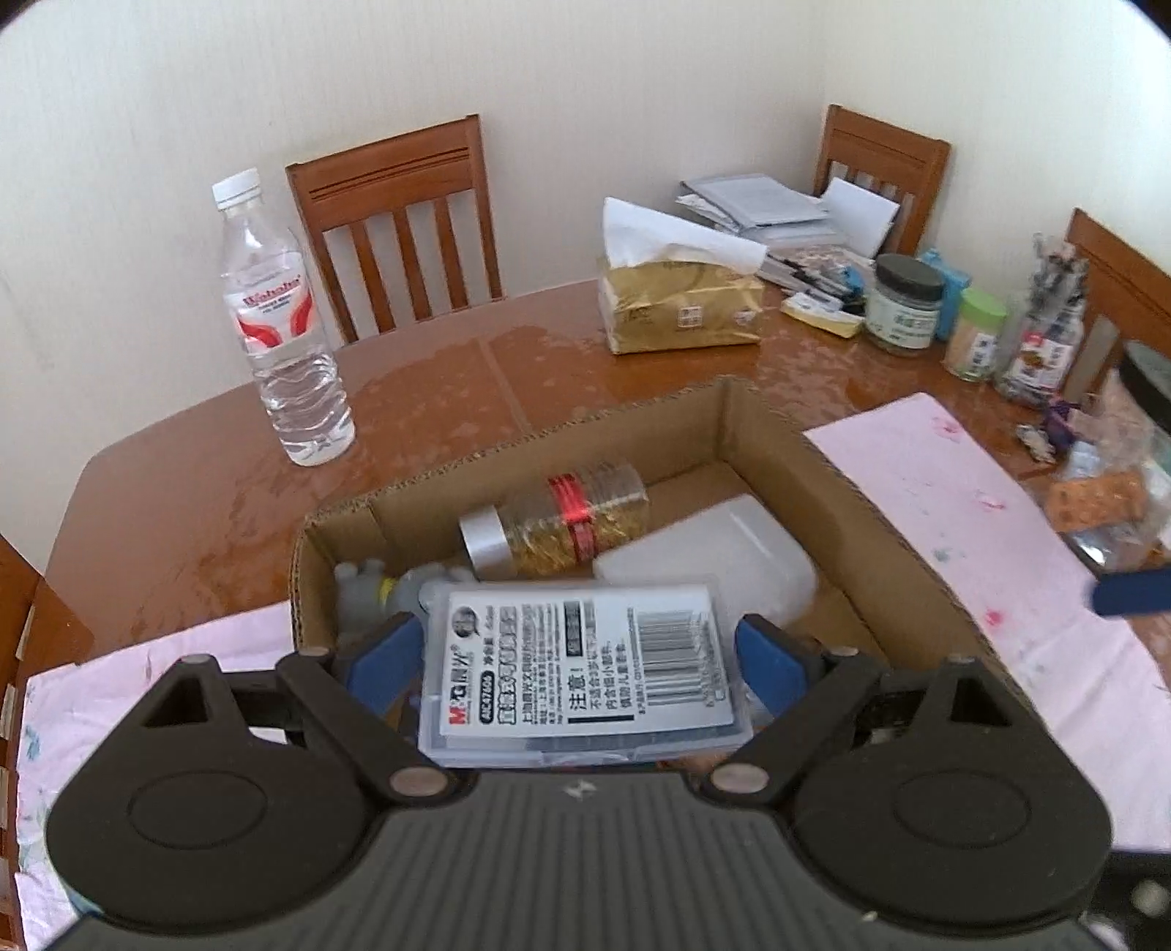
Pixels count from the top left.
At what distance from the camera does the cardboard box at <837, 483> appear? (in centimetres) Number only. 23.8
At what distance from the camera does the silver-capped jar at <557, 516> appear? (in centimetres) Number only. 26.0
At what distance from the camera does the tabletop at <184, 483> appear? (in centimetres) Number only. 38.4
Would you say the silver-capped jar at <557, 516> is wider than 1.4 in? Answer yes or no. yes
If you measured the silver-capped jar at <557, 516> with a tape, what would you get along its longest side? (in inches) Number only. 3.6
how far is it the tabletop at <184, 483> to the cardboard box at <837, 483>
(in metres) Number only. 0.488
